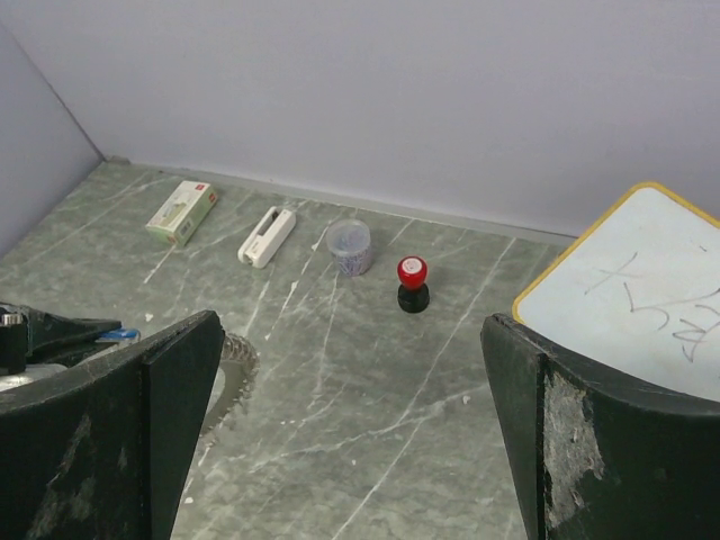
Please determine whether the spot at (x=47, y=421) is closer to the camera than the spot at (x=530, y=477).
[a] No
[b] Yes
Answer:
[b] Yes
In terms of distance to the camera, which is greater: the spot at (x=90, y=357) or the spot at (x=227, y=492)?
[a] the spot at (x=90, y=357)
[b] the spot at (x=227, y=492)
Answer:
[b] the spot at (x=227, y=492)
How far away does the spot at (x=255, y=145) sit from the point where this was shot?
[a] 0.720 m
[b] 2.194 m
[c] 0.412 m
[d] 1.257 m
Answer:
[a] 0.720 m
